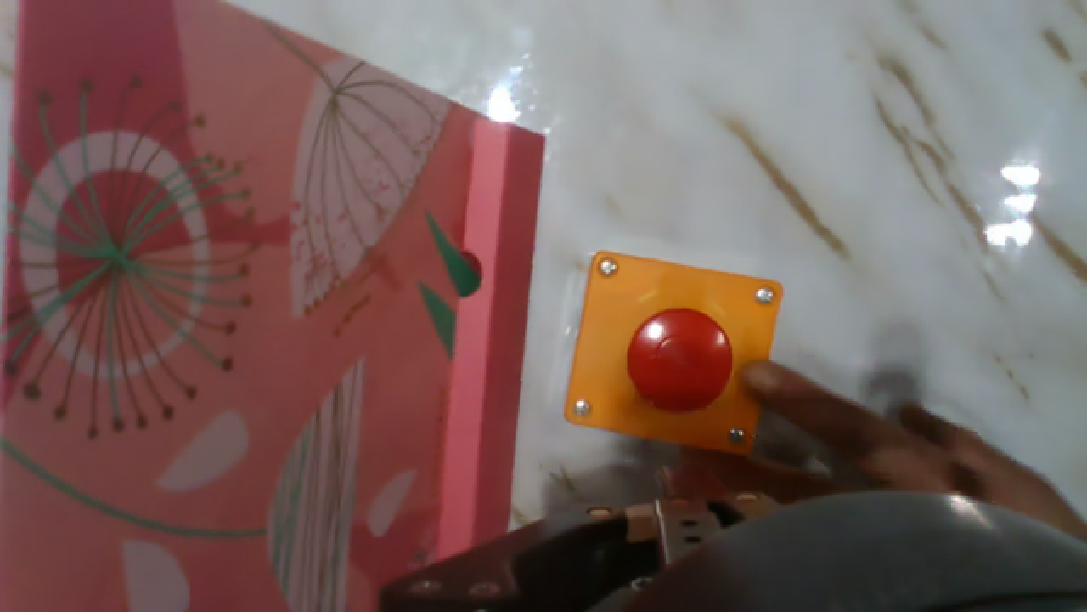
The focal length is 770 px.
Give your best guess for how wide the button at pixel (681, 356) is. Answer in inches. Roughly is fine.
Roughly 2 inches.
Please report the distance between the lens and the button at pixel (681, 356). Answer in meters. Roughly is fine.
Roughly 0.36 meters.
